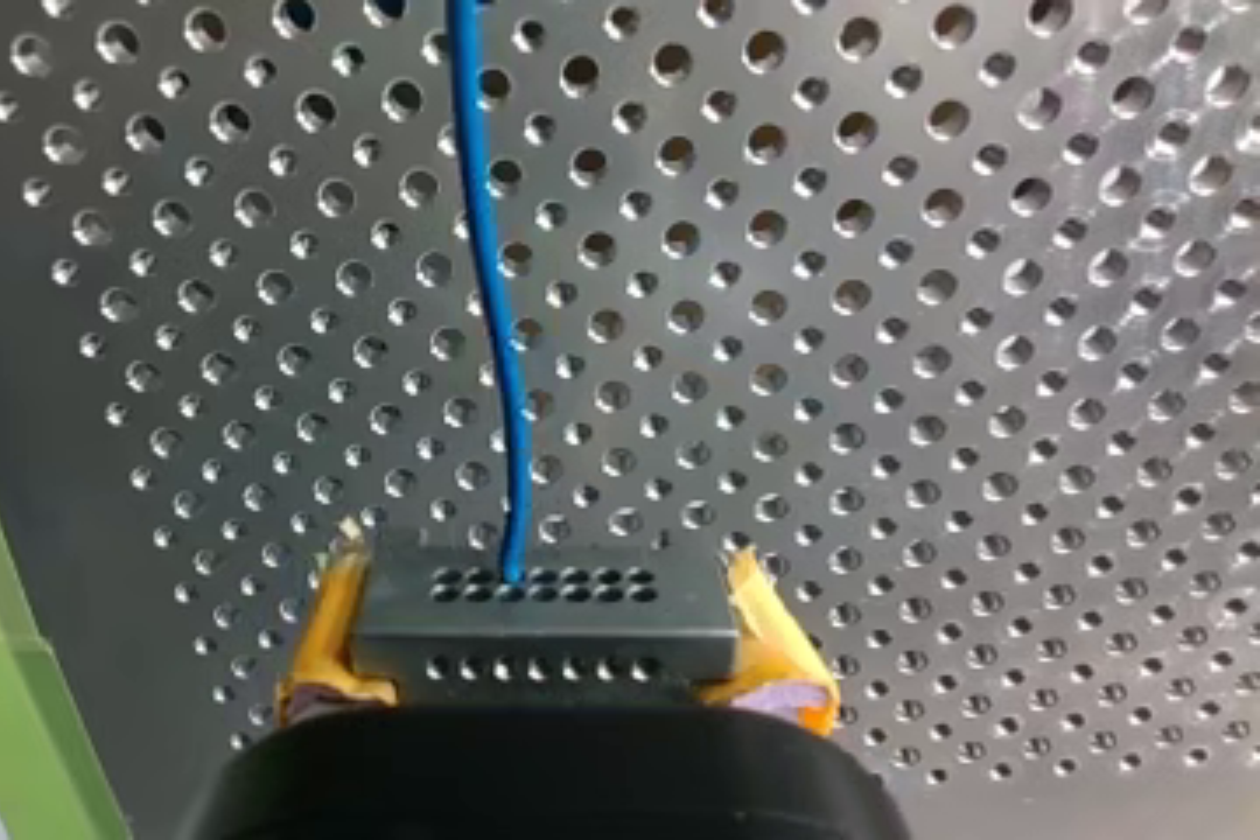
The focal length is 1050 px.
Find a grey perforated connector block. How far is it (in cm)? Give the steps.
Position in the image: (614, 631)
Edge pixels: (359, 619), (737, 635)
Apparent span = √((737 - 359)² + (635 - 619)²) = 378 px
Actual span ≈ 4.0 cm
Depth = focal length · actual span / apparent span = 1050 · 4.0 / 378 = 11.1 cm
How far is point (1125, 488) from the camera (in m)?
0.28
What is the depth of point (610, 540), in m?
0.30
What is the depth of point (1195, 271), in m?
0.25
